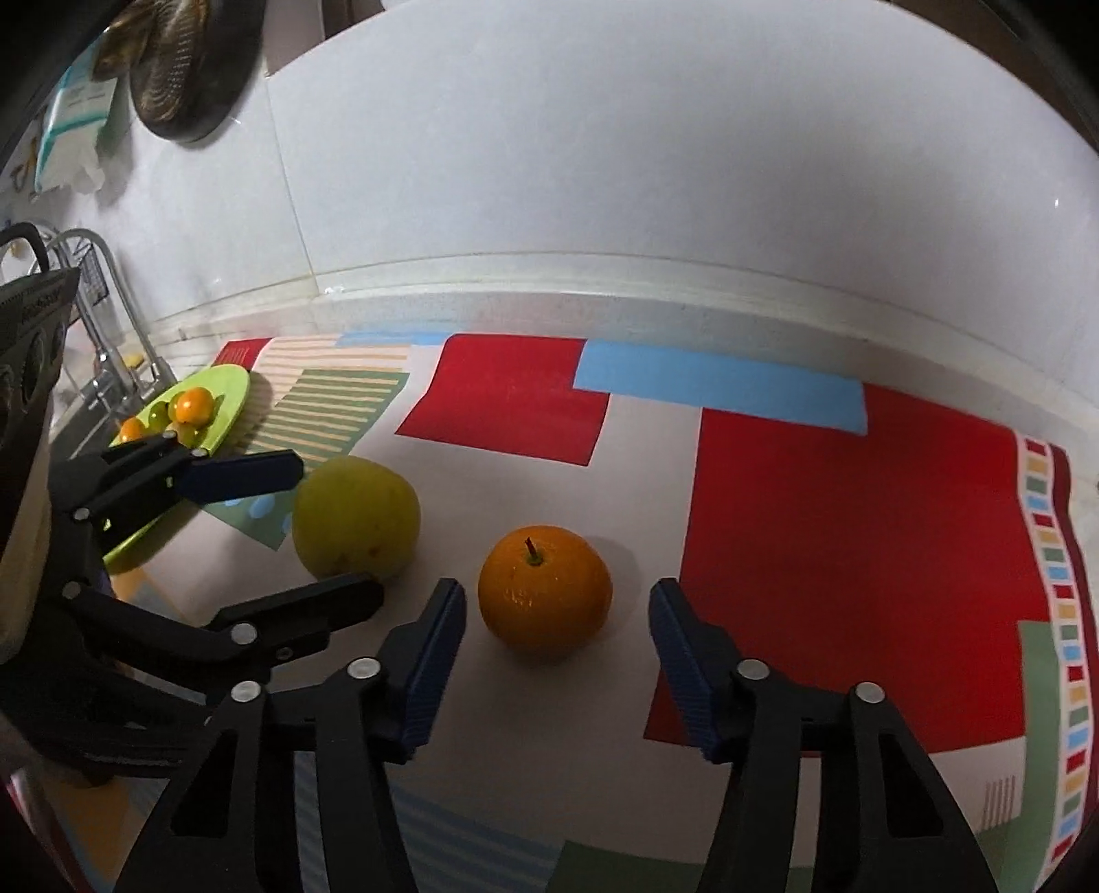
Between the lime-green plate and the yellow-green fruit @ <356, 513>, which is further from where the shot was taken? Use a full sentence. In this photo, of the yellow-green fruit @ <356, 513> and the lime-green plate, the more distant one is the lime-green plate.
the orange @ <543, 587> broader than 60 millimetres No.
